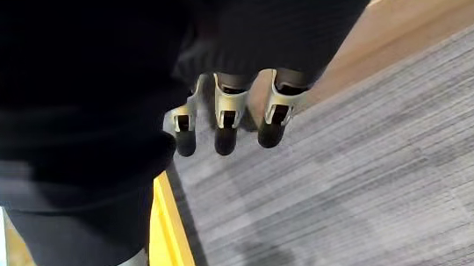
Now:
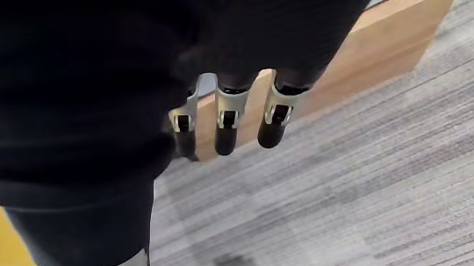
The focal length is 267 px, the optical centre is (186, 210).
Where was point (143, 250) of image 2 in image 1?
on the gripper
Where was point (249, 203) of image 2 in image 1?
[320, 172]
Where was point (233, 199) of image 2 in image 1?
[299, 170]
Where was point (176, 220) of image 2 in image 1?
[236, 197]
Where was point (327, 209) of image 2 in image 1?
[418, 173]
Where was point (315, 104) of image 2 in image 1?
[396, 54]
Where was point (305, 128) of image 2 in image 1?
[385, 83]
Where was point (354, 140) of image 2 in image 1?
[446, 91]
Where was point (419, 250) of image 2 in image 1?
out of view
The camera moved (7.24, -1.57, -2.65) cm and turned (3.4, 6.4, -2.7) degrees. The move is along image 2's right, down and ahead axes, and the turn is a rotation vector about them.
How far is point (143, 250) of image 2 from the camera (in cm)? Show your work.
Same point in image 1: it moves with the camera, so can't triangulate
Depth ≈ 7.2 cm
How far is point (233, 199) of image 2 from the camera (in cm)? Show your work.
Same point in image 1: (299, 170)
Lens distortion: small
With the camera's turn undone = (299, 170) rotated by (-3.4, -6.4, 2.7) degrees = (266, 192)
Parallax in x = 266 - 233 = 33 px
Pixels from centre = 266 - 186 = 80 px
Depth = (focal length * move right - pixels from centre * move ahead) / parallax = (267 * 7.24 - 80 * (-2.65)) / 33 = (1933.08 - (-212)) / 33 = 2145.08 / 33 = 65.0 cm
